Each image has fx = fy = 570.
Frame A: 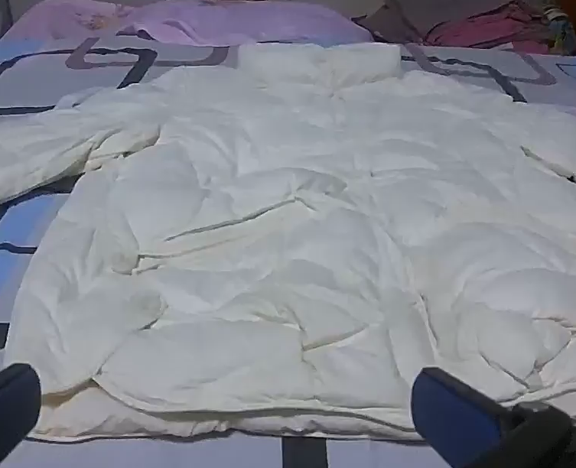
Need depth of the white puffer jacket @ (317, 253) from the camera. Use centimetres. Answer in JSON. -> {"estimate_cm": 40.7}
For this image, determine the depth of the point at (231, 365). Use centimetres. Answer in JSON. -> {"estimate_cm": 31.9}
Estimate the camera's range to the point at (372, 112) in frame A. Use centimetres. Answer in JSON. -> {"estimate_cm": 63.6}
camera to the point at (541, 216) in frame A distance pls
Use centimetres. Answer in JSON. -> {"estimate_cm": 48.5}
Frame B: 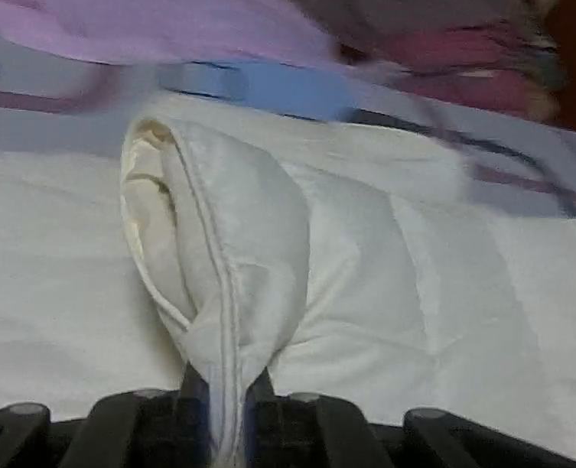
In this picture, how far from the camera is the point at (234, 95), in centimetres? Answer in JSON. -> {"estimate_cm": 48.6}
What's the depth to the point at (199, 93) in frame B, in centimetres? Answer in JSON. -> {"estimate_cm": 47.2}
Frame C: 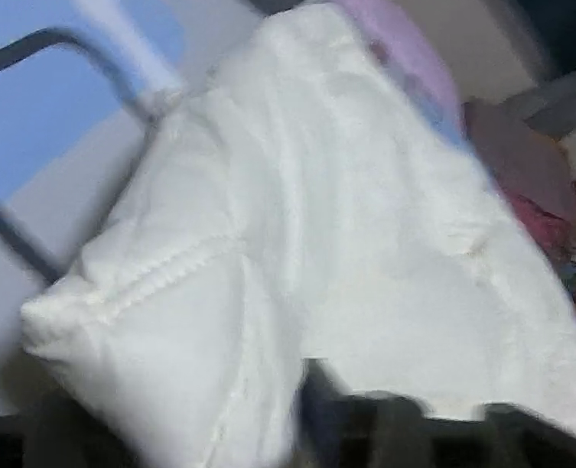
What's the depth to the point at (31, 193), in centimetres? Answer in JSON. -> {"estimate_cm": 16.7}
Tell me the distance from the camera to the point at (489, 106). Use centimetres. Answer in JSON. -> {"estimate_cm": 184.9}
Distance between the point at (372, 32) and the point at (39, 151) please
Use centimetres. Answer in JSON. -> {"estimate_cm": 54.3}
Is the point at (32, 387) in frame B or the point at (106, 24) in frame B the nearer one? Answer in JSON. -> {"estimate": "point at (32, 387) in frame B"}
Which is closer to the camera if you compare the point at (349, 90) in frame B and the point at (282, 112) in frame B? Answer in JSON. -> {"estimate": "point at (282, 112) in frame B"}
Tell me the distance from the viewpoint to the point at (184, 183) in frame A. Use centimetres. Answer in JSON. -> {"estimate_cm": 49.2}
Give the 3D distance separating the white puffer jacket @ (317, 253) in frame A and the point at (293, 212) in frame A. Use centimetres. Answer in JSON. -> {"estimate_cm": 6.4}
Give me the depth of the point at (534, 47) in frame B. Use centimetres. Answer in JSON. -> {"estimate_cm": 135.7}
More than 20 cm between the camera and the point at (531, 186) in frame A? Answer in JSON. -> {"estimate": true}
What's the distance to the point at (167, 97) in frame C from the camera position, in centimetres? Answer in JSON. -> {"estimate_cm": 25.1}
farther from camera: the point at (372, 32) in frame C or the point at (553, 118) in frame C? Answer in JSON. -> {"estimate": "point at (553, 118) in frame C"}
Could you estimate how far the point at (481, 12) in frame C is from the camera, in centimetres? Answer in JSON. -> {"estimate_cm": 186.1}
